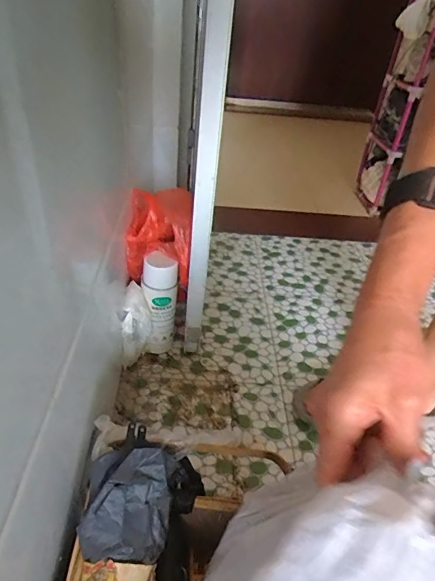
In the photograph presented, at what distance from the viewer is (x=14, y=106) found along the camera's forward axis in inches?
22.96

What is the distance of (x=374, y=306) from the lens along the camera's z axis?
277 millimetres

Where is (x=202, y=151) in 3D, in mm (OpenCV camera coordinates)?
(-22, -192, 609)

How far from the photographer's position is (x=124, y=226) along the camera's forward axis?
760mm

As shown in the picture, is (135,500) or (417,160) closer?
(417,160)

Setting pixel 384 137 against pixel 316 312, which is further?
pixel 384 137

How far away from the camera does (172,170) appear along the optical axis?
1.25 metres

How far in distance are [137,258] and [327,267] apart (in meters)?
0.64

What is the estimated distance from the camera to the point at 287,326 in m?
0.95

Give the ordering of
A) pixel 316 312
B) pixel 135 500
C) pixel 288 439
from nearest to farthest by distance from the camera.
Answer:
pixel 135 500
pixel 288 439
pixel 316 312

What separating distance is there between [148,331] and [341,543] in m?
0.63

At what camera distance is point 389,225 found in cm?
30.5

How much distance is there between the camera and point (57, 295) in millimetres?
726

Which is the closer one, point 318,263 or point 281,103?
point 318,263

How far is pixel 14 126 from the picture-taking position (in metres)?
0.61

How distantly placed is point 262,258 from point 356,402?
980 mm

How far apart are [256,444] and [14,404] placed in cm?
45.1

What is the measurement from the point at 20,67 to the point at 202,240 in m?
0.34

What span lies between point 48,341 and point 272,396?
43.5 centimetres

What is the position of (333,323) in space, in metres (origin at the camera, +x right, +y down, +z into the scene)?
(0.268, 0.079, 0.989)

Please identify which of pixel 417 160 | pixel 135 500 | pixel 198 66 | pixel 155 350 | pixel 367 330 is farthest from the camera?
pixel 198 66

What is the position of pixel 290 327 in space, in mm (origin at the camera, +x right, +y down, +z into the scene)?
(162, 85, 950)

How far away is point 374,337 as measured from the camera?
0.875 feet
